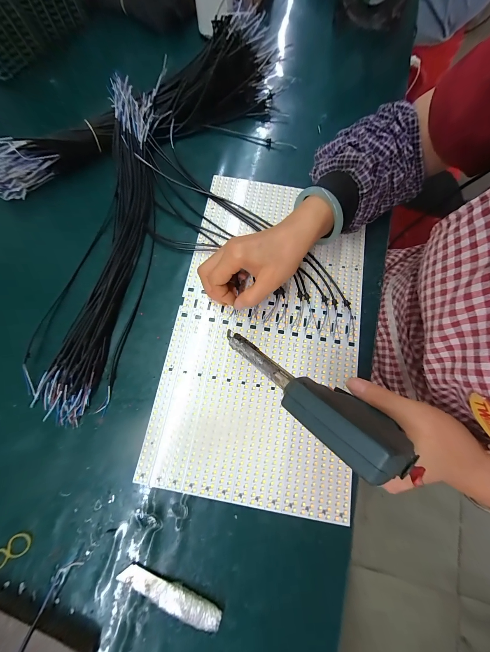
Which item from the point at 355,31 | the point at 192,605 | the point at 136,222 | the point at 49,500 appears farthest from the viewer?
the point at 355,31

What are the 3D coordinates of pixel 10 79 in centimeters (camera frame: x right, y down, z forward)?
(-39.9, -42.0, 39.4)

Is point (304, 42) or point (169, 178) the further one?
point (304, 42)

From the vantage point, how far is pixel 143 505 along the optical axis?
24.6 cm

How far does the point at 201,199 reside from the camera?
1.130 ft

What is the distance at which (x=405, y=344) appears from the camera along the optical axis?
0.305 meters

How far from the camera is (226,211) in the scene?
33.9cm

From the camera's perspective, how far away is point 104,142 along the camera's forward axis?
34.6 cm

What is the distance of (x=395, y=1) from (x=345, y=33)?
86 millimetres

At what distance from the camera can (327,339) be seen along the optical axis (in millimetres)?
294

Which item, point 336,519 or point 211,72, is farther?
point 211,72

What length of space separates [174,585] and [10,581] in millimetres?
166

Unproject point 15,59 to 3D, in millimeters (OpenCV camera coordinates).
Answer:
(-393, -456, 396)

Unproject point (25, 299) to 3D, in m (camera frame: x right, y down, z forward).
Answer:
(-0.404, -0.050, 0.425)

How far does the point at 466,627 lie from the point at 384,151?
159.7cm

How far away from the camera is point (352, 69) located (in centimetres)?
47.1

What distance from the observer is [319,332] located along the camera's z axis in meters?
0.296

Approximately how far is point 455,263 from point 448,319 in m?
0.046

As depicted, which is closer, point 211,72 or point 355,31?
point 211,72

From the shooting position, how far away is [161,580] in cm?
22.9

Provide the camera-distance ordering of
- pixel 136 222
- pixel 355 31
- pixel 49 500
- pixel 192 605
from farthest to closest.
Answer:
pixel 355 31
pixel 136 222
pixel 49 500
pixel 192 605

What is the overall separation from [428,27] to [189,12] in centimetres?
91.6

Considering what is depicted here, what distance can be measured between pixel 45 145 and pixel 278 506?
53.5 centimetres
